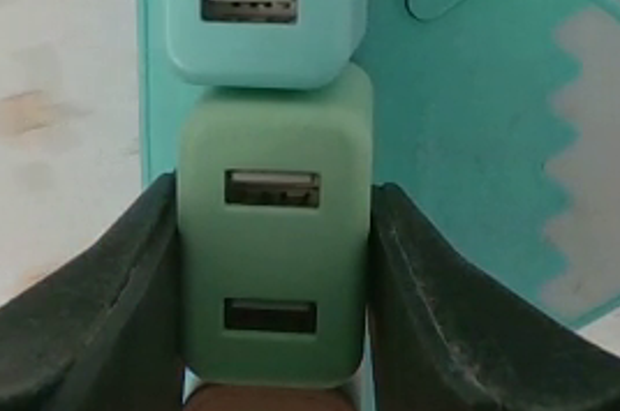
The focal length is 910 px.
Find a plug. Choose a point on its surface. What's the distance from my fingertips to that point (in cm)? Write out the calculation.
Where the fingertips would meet: pixel (280, 198), depth ≈ 14.9 cm
Plug: pixel (274, 160), depth ≈ 11.9 cm
Forward = object depth − fingertip depth = 11.9 − 14.9 = -3.0 cm
Right of the fingertips ≈ -0.1 cm
Down from the fingertips ≈ -0.9 cm
Distance = √(forward² + right² + down²) = √((-3.0)² + (-0.1)² + (-0.9)²) = 3.1 cm
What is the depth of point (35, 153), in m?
0.20
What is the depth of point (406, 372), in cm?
7.2
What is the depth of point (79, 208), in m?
0.20
